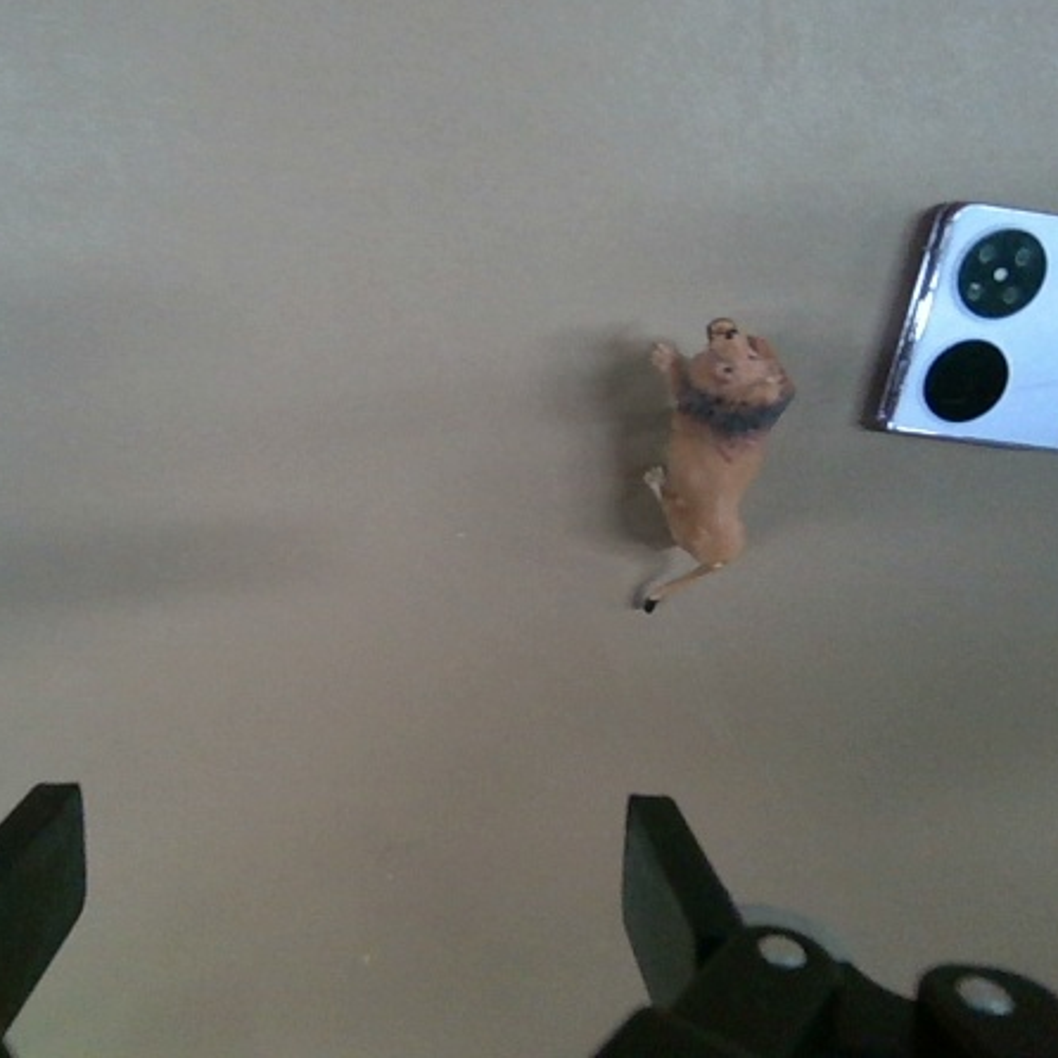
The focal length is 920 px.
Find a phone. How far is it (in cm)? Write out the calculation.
Position in the image: (1018, 292)
Opposite edges: (974, 443), (1045, 214)
Span in pixels = √((1045 - 974)² + (443 - 214)²) = 240 px
Physical span ≈ 8.3 cm
Depth = focal length × physical span / span in pixels = 920 × 8.3 / 240 = 31.8 cm
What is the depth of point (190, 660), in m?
0.40
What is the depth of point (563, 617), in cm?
39.0
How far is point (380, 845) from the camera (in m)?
0.43
